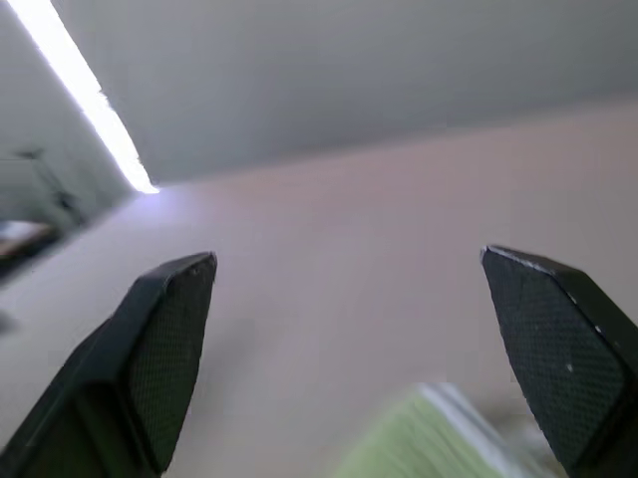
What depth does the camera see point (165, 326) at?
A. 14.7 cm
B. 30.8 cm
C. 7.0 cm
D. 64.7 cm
C
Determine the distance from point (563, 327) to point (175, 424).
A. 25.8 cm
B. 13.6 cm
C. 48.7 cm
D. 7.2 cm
D
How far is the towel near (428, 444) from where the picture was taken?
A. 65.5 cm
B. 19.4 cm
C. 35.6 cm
B
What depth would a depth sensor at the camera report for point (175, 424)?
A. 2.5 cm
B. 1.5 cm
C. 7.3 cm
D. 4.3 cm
C
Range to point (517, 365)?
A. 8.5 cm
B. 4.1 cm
A
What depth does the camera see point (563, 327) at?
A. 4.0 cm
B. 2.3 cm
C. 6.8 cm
C
